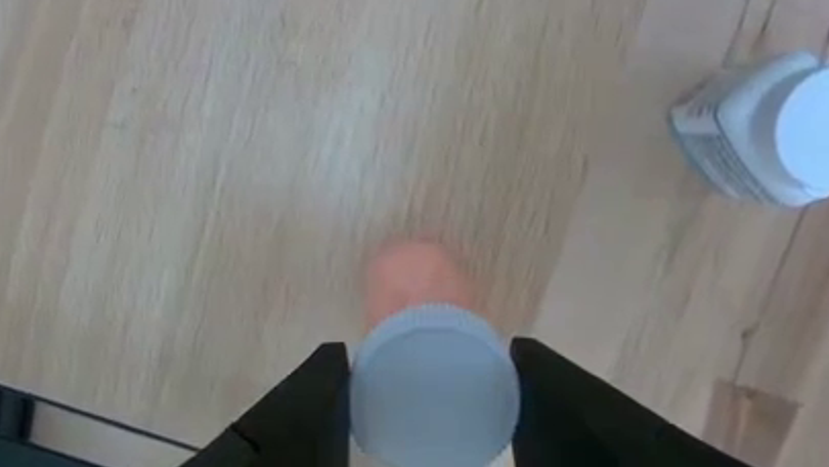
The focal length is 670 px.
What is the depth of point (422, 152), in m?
0.16
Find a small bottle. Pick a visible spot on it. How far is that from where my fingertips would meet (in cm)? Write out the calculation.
Where the fingertips would meet: at (424, 375), depth: about 11.0 cm
Small bottle: at (791, 128), depth: about 20.5 cm
Ahead = object depth - fingertip depth = 20.5 - 11.0 = 9.5 cm
Right of the fingertips: about 12.4 cm
Down from the fingertips: about -6.0 cm
Total distance = sqrt(ahead^2 + right^2 + down^2) = sqrt(9.5^2 + 12.4^2 + (-6.0)^2) = 16.7 cm
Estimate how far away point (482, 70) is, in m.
0.15
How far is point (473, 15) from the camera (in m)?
0.15
